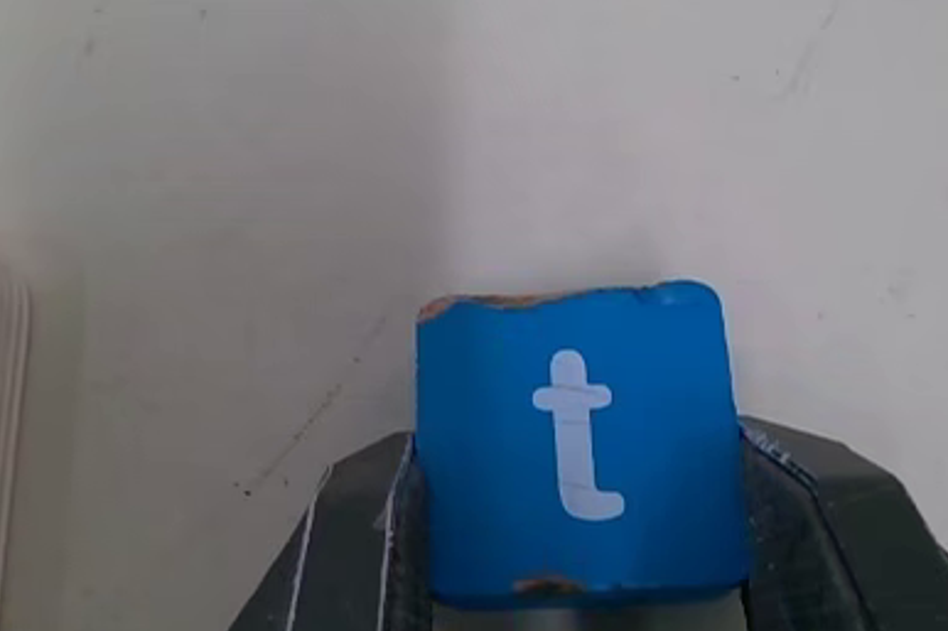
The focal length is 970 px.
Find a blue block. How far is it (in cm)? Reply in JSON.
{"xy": [575, 421], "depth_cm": 9.4}
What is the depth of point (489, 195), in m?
0.119
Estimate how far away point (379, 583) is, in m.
0.069
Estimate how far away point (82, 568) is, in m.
0.102
